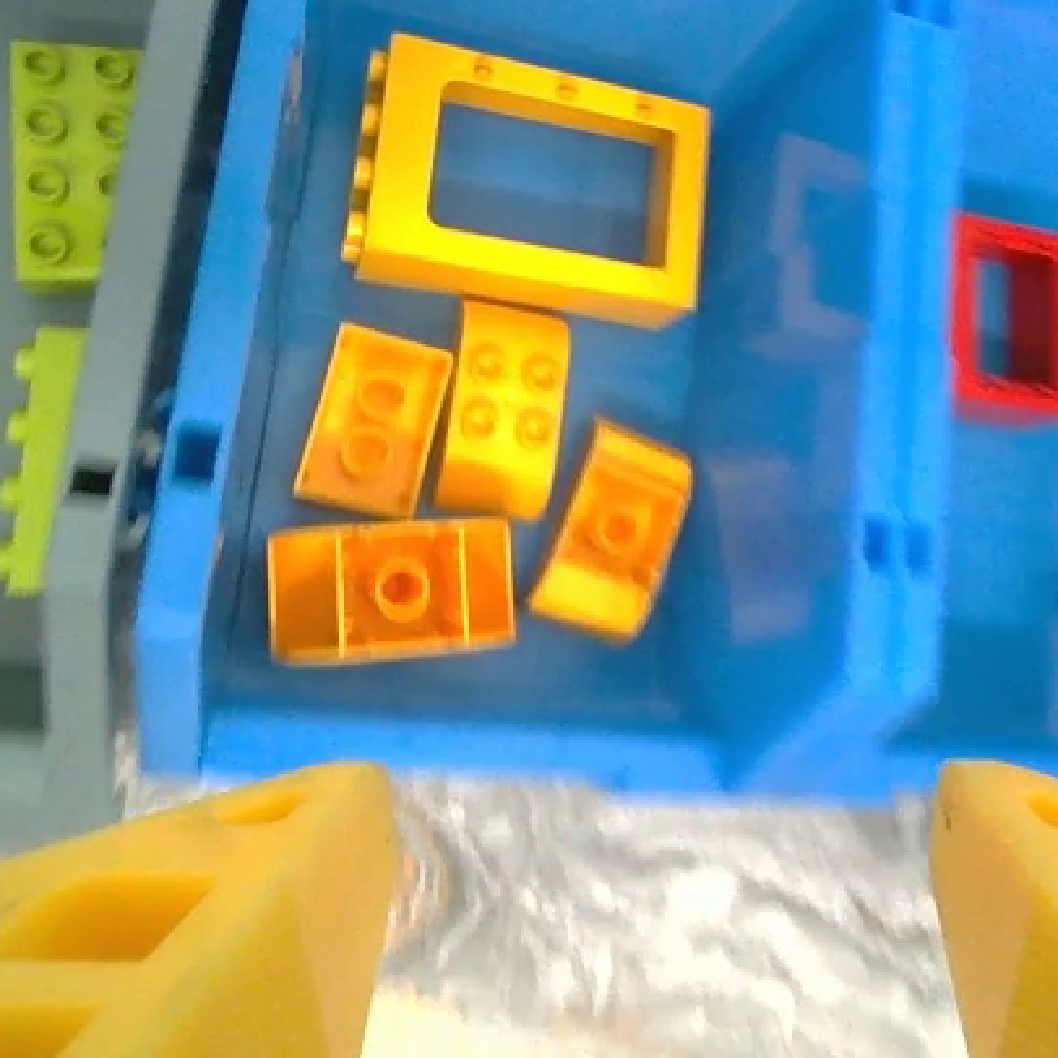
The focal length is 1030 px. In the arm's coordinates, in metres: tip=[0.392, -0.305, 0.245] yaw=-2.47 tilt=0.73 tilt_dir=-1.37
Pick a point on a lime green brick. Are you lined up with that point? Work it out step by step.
Lime green brick: at (71, 92)
Spot straight below the gripper: (397, 703)
Error right in the image: about -0.087 m
Error up in the image: about 0.155 m
Image right, in the arm's axes = (cos(yaw), sin(yaw)) = (cos(-2.47), sin(-2.47)) = (-0.783, -0.622)
Image up, in the arm's axes = (-sin(yaw), cos(yaw)) = (0.622, -0.783)
Move = error right * image right + error up * image up = -0.087 * (-0.783, -0.622) + 0.155 * (0.622, -0.783) = (0.165, -0.067) m
Goal = tip + move = (0.392, -0.305) + (0.165, -0.067) = (0.557, -0.372) m
Length of the move = sqrt(0.165^2 + (-0.067)^2) = 0.178 m
Lined up (within 0.02 m)? 0.178 >= 0.02, so no
